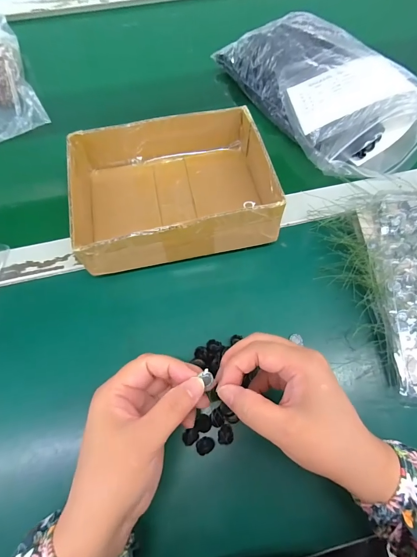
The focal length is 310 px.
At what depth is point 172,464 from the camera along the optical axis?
0.967 ft

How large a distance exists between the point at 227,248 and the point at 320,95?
0.241m

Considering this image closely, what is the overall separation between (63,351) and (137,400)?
0.139 m

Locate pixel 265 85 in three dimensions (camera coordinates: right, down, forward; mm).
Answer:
(75, -251, 407)

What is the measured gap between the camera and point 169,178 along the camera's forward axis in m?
0.390

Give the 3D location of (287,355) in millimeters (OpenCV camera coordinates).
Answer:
(54, 52, 206)

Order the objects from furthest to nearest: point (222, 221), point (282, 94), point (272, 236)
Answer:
1. point (282, 94)
2. point (272, 236)
3. point (222, 221)

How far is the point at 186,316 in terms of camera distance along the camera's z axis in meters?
0.332

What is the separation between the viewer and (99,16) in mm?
516

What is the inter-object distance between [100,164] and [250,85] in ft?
0.738

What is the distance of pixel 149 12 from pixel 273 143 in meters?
0.318

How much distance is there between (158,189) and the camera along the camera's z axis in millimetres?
384

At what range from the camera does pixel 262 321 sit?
32.6cm

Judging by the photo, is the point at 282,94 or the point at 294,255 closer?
the point at 294,255

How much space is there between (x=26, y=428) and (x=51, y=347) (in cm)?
7.5

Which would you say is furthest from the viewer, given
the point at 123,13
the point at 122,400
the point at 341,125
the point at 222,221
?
the point at 123,13

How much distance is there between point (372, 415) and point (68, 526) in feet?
0.865

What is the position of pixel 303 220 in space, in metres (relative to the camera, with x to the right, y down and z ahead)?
(0.111, -0.067, 0.357)

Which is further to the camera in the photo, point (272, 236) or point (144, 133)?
point (144, 133)

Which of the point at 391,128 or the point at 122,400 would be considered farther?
the point at 391,128

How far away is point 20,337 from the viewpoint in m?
0.321

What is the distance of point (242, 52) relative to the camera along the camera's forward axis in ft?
1.397

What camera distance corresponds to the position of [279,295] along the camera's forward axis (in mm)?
334
